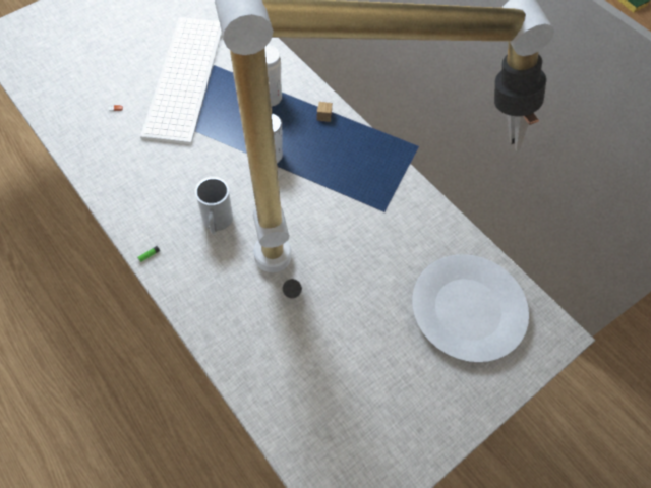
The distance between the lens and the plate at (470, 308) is 1.31 metres.
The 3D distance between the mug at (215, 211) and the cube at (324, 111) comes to 0.42 metres.
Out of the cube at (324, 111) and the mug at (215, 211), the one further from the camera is the cube.
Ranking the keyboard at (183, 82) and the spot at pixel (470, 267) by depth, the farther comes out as the keyboard at (183, 82).
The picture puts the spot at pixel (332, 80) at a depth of 2.27 metres.
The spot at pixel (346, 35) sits 0.81 metres from the camera.
